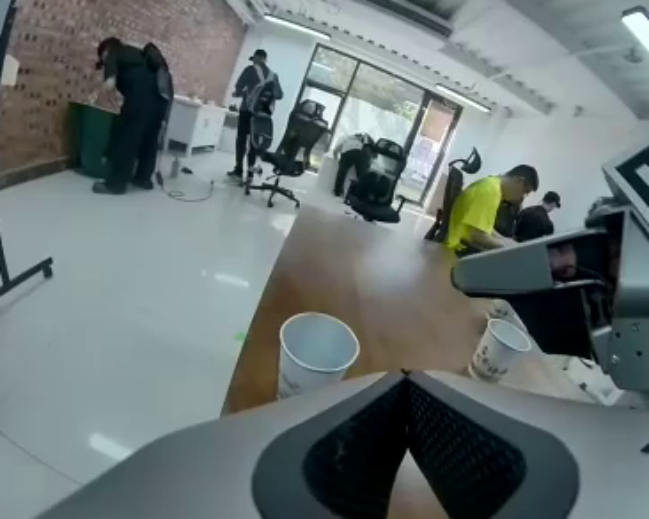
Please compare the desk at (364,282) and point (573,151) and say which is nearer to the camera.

desk at (364,282)

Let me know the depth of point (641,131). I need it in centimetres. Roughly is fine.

156

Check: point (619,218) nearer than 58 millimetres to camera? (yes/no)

No.

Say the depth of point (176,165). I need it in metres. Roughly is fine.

2.91

